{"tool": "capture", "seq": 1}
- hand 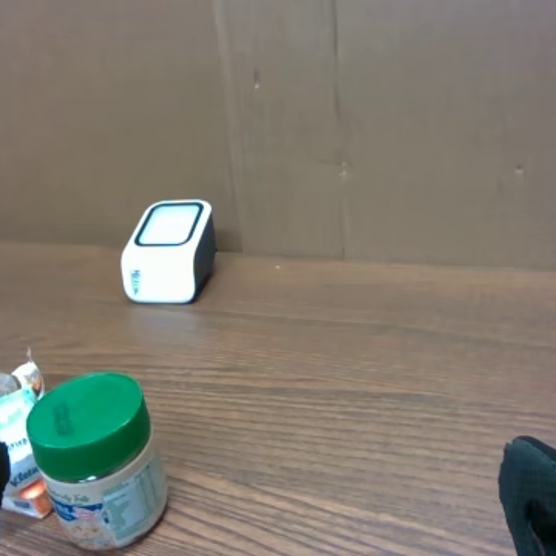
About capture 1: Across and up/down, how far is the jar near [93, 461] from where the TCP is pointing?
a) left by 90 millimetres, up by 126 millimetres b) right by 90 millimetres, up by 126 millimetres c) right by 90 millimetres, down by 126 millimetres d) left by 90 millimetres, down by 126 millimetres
d

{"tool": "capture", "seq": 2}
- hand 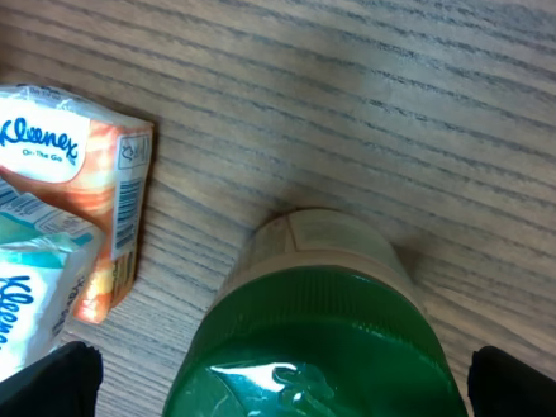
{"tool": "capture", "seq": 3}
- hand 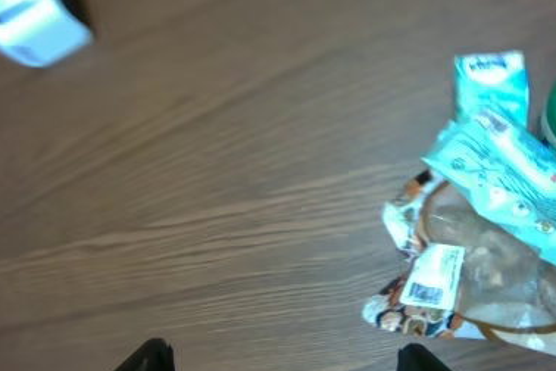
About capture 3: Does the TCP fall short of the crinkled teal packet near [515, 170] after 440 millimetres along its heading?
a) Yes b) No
b

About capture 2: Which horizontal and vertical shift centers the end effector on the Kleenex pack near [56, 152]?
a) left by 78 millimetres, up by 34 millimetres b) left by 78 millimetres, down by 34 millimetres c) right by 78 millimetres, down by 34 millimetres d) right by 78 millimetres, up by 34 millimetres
a

